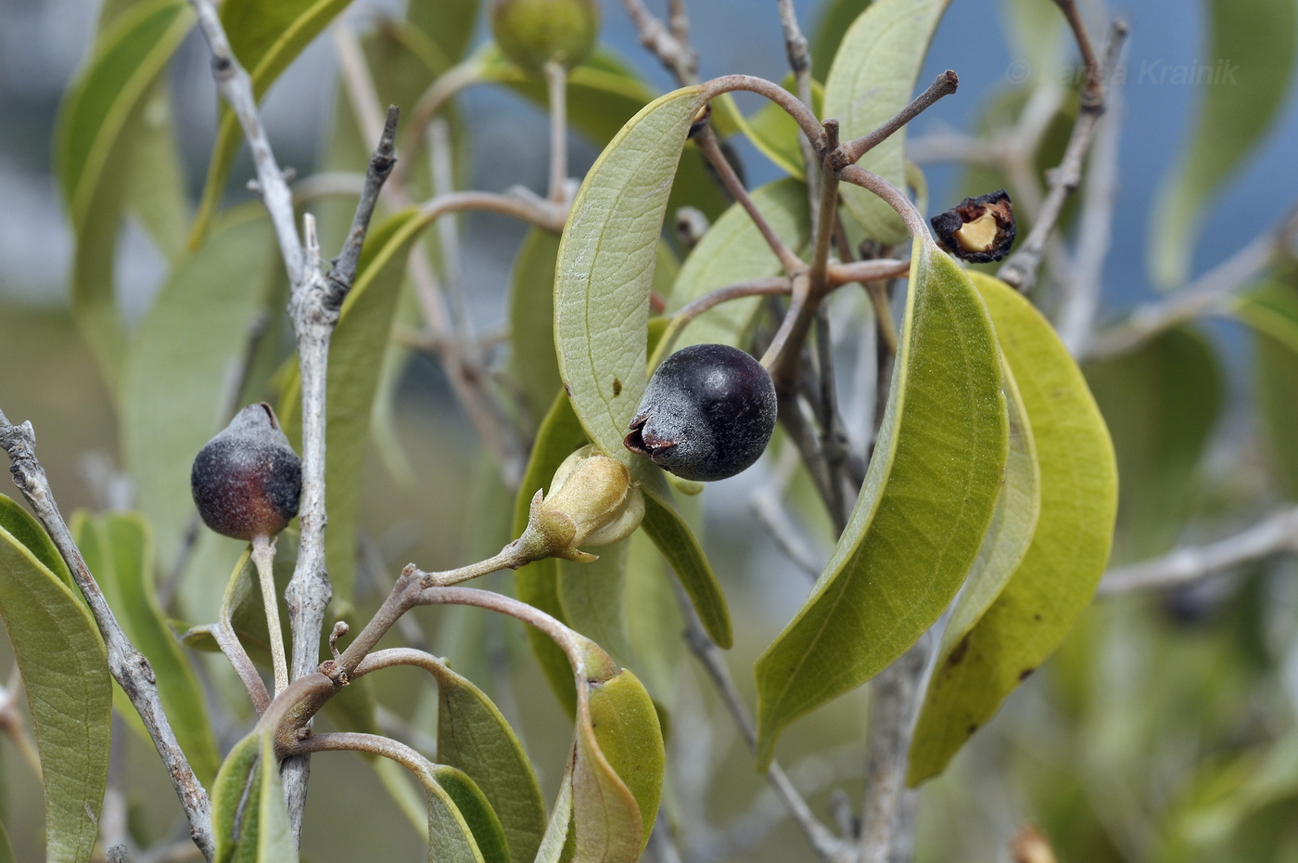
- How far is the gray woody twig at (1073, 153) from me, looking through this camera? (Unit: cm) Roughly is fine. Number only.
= 13
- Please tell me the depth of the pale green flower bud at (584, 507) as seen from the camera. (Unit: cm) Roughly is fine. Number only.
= 9
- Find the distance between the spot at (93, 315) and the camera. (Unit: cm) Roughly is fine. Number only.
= 18
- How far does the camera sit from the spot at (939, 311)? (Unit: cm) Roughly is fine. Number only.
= 9
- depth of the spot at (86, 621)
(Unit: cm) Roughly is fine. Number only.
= 9
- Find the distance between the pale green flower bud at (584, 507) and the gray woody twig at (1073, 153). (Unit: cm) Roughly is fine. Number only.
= 7
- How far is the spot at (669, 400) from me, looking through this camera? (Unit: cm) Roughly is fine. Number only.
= 9
